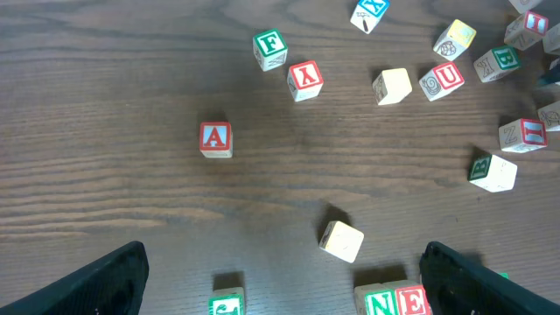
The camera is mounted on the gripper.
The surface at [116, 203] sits 29 centimetres from the camera.
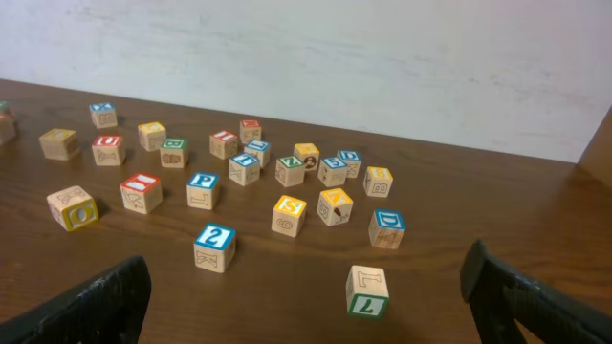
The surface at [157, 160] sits 44 centimetres from the camera.
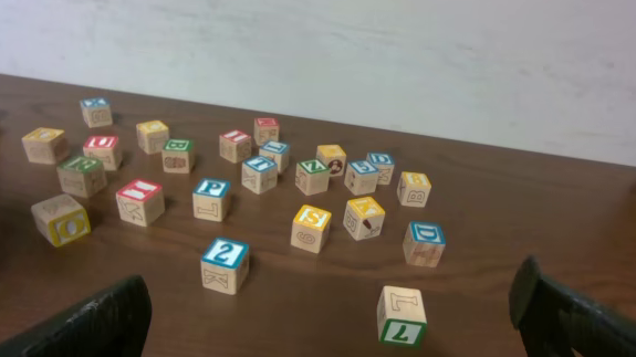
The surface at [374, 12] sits 53 centimetres from the camera.
